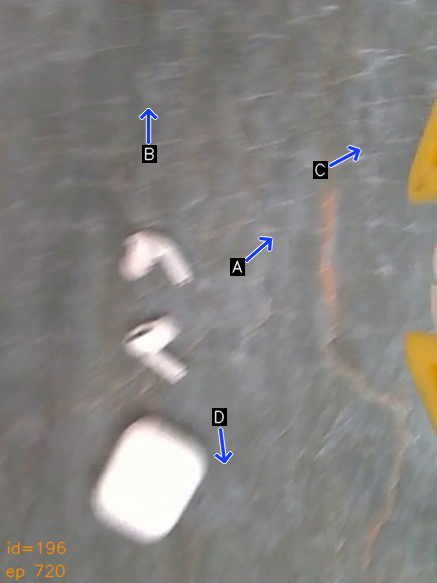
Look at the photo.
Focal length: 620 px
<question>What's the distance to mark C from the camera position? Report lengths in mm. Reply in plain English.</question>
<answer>The picture puts mark C at a depth of 262mm.</answer>
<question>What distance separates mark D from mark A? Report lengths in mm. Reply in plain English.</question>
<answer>The real-world distance between mark D and mark A is approximately 117mm.</answer>
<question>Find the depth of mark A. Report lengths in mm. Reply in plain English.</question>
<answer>The distance between the lens and mark A is 280mm.</answer>
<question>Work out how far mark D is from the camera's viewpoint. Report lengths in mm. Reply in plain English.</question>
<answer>Along the camera's viewing axis, mark D is 317mm out.</answer>
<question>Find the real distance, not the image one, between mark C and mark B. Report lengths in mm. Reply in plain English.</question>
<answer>Between mark C and mark B, the distance is 94mm.</answer>
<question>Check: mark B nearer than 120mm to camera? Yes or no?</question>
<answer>No.</answer>
